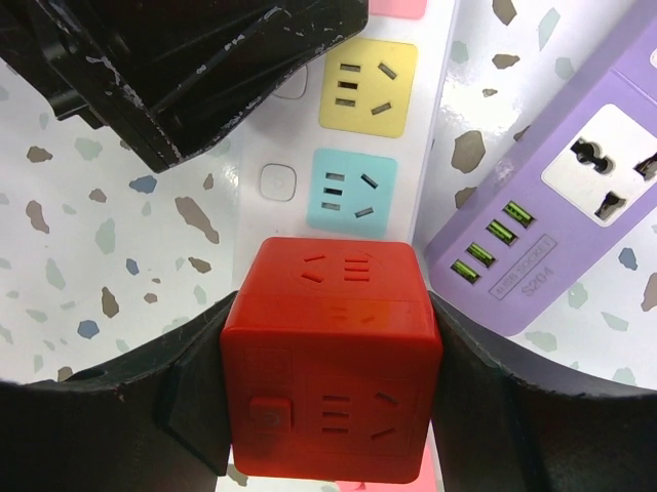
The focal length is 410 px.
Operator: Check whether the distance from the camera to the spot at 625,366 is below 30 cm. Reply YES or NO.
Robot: YES.
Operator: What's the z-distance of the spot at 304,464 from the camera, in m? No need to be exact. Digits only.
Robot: 0.12
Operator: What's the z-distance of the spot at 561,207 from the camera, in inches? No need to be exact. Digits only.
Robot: 6
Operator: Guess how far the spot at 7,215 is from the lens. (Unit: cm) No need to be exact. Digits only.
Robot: 23
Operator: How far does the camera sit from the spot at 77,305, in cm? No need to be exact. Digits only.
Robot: 24
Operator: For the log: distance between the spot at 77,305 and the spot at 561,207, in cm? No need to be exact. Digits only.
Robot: 26
